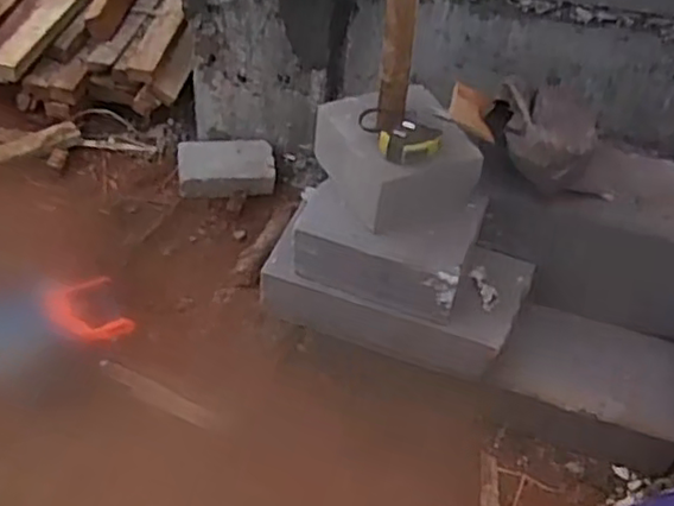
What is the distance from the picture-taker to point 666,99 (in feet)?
4.776

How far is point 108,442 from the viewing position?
1143mm

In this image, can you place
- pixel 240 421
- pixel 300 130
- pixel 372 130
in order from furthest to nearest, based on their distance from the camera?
pixel 300 130 > pixel 240 421 > pixel 372 130

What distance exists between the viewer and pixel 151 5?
1895 mm

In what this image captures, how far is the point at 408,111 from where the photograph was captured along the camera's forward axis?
44.94 inches

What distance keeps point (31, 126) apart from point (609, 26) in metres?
1.275

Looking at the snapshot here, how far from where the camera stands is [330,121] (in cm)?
115.1

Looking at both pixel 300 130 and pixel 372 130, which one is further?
pixel 300 130

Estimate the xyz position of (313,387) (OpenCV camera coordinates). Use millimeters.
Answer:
(-39, 228, 1286)

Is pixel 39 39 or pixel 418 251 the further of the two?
pixel 39 39

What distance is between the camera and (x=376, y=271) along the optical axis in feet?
3.610

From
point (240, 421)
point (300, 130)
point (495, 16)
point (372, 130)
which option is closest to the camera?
point (372, 130)

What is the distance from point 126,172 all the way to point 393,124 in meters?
0.798

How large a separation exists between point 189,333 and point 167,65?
0.684 meters

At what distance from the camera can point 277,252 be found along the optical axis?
1.184 meters

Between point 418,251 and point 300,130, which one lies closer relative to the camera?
point 418,251

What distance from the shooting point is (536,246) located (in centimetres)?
124.2

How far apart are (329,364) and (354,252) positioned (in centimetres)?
29.1

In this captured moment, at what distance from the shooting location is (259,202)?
64.26 inches

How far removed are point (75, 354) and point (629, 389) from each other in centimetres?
89.7

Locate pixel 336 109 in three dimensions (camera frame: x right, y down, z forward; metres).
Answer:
(-0.001, -0.221, 1.173)

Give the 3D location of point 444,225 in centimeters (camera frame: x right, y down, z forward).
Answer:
(16.2, -4.2, 115.1)

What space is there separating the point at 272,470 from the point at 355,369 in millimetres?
236
